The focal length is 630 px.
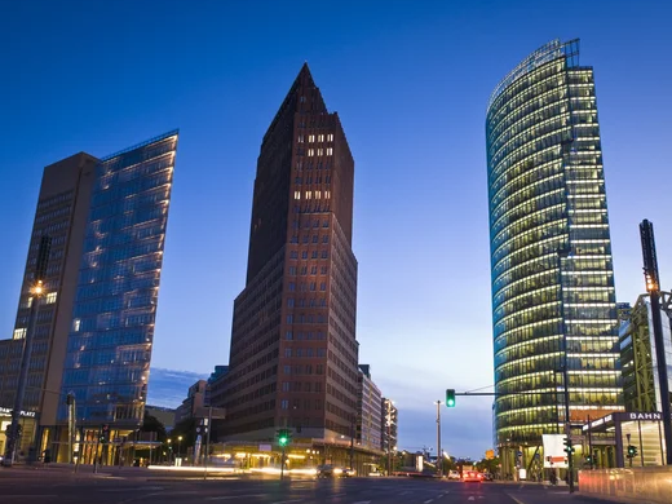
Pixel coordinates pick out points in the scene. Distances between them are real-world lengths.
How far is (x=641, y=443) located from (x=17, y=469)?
63306 millimetres

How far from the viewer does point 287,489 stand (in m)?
36.4

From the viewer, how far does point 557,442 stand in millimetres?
64938

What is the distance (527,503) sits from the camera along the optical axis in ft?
99.7

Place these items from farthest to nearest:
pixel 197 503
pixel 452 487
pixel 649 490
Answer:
pixel 452 487 > pixel 649 490 > pixel 197 503

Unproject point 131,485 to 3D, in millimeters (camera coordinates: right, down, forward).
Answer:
(-10555, 12028, 32624)

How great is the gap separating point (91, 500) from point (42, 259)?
147 ft

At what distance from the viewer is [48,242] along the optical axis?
61.4 metres

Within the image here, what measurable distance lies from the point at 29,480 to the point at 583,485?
34.8 meters

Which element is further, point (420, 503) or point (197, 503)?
point (420, 503)

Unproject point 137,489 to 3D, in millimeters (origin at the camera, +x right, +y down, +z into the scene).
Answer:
(-8876, 10618, 28326)

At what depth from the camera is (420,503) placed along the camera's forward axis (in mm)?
27258

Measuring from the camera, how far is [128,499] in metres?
20.6

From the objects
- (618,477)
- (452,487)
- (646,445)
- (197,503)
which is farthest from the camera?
(646,445)

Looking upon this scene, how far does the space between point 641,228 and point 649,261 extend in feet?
6.36

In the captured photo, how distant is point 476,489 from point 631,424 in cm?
2480

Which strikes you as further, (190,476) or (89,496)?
(190,476)

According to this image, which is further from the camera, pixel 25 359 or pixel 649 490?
pixel 25 359

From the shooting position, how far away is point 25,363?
55933mm

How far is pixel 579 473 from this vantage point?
151 ft

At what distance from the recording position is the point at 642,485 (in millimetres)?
26831

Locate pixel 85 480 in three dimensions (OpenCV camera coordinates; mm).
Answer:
(-14553, 13281, 36883)

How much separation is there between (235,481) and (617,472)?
2868 centimetres
